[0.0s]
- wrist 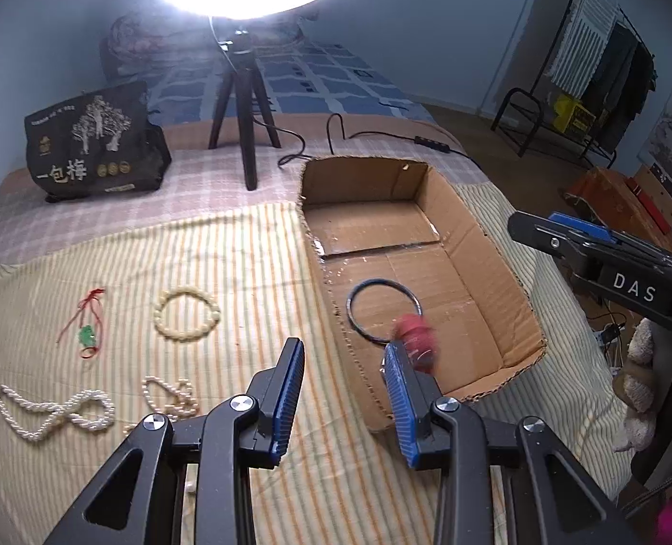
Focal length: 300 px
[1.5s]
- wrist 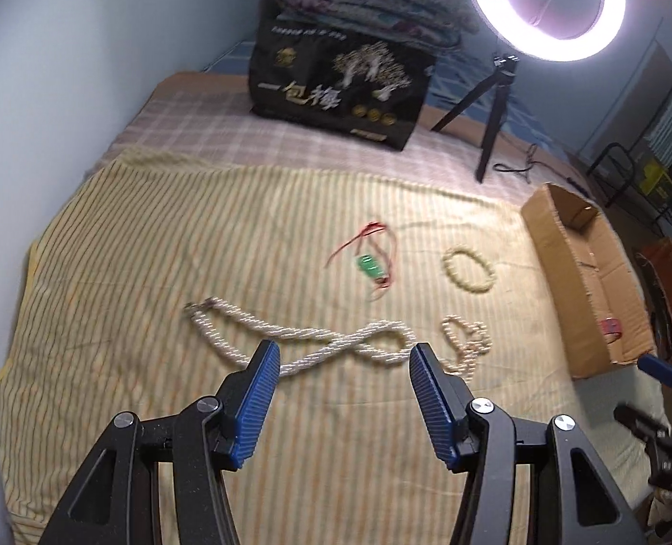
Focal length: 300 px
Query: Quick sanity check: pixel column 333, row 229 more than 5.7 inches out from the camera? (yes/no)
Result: Yes.
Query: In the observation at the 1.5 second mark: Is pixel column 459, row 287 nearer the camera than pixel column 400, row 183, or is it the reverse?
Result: pixel column 459, row 287
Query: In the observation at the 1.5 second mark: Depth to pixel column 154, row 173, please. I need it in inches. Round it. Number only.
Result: 11
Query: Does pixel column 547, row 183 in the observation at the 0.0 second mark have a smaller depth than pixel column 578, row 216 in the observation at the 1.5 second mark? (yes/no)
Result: No.
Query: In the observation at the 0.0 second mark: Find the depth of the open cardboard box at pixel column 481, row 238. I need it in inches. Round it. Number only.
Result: 11
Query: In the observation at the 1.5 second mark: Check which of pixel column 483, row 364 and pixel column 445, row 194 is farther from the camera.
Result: pixel column 445, row 194
